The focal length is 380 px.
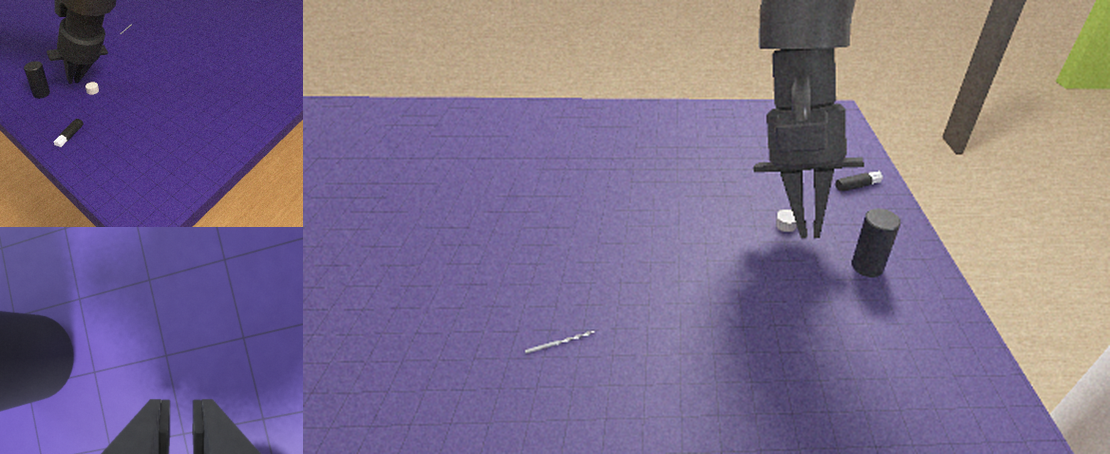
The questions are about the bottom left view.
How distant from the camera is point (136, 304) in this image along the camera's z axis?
5.08 inches

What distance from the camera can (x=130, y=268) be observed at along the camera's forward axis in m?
0.130

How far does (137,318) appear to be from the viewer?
0.129 metres

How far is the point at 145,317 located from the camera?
5.04 inches

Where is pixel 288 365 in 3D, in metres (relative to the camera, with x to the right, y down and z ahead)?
(0.043, 0.008, 0.115)

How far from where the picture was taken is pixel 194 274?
0.123 metres

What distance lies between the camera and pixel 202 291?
123mm

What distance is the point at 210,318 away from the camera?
0.400 ft

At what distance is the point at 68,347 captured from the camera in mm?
131

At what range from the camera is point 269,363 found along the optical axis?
4.59 inches
